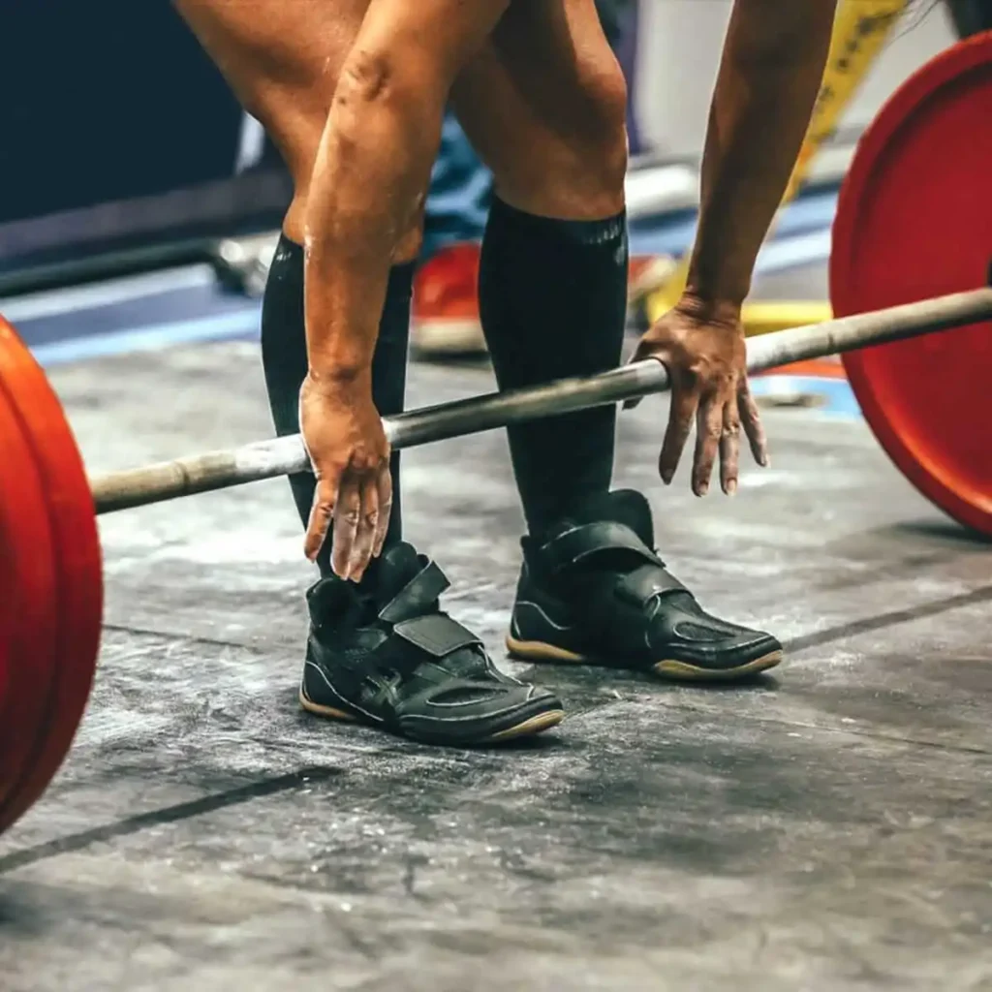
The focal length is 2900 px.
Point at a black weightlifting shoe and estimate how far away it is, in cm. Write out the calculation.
Location: (622, 604)
Opposite edges: (525, 558), (771, 666)
Span in pixels = sqrt((771 - 525)^2 + (666 - 558)^2) = 269 px
Actual span: about 25.4 cm
Depth = focal length * actual span / span in pixels = 2900 * 25.4 / 269 = 273.8 cm
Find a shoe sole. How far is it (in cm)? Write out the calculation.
Location: (657, 667)
Opposite edges: (508, 650), (772, 667)
Span in pixels = sqrt((772 - 508)^2 + (667 - 650)^2) = 265 px
Actual span: about 24.6 cm
Depth = focal length * actual span / span in pixels = 2900 * 24.6 / 265 = 269.2 cm
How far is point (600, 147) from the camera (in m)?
2.65
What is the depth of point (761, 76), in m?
2.59
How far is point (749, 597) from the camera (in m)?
3.02
